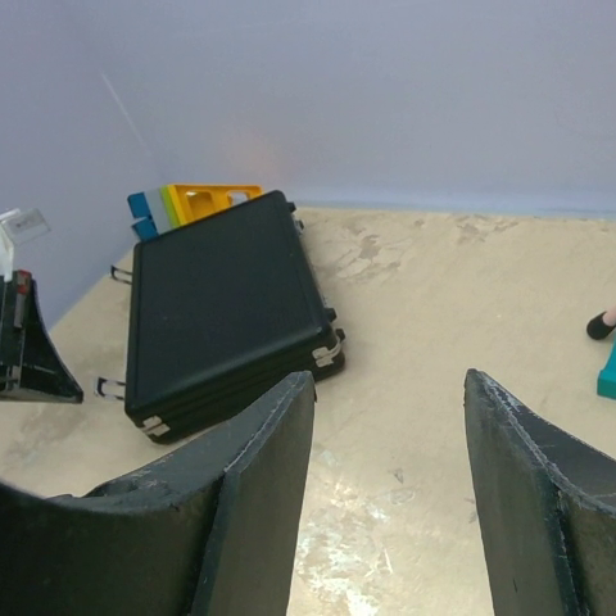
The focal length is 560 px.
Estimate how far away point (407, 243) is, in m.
0.684
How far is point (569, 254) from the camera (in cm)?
59.8
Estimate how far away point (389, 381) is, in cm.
53.8
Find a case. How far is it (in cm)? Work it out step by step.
Position in the image: (214, 308)
Opposite edges: (127, 354), (315, 279)
Apparent size = sqrt((315 - 127)^2 + (354 - 279)^2) = 202 px
Physical size: about 20.8 cm
Distance = focal length * physical size / apparent size = 560 * 20.8 / 202 = 57.7 cm
